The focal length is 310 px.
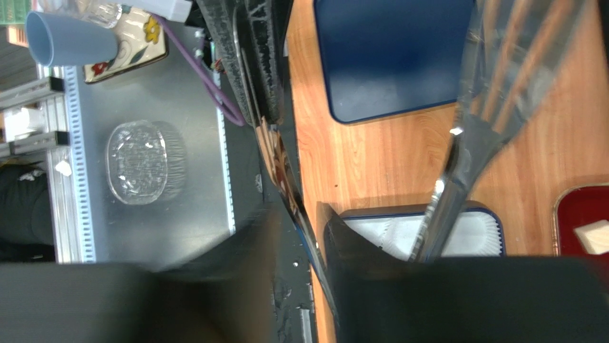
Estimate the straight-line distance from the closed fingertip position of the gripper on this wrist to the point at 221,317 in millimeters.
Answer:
94

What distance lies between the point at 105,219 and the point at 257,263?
0.643m

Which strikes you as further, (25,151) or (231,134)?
(25,151)

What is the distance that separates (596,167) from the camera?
12.08 inches

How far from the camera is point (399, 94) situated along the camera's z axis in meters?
0.378

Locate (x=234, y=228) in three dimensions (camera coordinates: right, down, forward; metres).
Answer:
(-0.102, 0.090, 0.479)

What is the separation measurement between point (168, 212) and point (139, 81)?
0.789ft

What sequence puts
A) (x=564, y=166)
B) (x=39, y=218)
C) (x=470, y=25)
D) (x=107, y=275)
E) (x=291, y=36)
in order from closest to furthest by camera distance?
(x=107, y=275), (x=564, y=166), (x=470, y=25), (x=291, y=36), (x=39, y=218)

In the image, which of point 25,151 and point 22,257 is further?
point 22,257

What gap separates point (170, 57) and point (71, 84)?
0.901 ft

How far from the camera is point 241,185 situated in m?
0.470

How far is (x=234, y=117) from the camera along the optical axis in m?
0.465

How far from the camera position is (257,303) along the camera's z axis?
0.080 meters

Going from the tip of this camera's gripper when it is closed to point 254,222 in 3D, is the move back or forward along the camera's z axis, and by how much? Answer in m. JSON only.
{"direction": "back", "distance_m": 0.038}

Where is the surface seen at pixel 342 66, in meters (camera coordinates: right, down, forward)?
(0.055, -0.137, 0.405)

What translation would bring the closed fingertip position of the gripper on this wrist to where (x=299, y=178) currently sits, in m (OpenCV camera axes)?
(-0.001, -0.005, 0.287)

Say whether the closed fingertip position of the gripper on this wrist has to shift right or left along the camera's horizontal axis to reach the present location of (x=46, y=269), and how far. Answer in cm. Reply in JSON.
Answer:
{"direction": "left", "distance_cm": 2.8}

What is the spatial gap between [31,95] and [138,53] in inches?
12.70

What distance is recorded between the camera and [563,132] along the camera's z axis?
316 mm

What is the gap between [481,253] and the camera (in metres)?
0.328

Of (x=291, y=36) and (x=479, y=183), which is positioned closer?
(x=479, y=183)

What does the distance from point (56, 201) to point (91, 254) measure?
0.151m

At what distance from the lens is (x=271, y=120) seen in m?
0.102

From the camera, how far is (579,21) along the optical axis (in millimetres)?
308

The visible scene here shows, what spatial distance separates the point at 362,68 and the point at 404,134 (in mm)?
100

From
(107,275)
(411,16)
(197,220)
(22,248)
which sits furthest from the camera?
(22,248)

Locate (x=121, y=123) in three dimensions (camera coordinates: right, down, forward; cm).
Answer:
(-33.6, -8.8, 57.1)
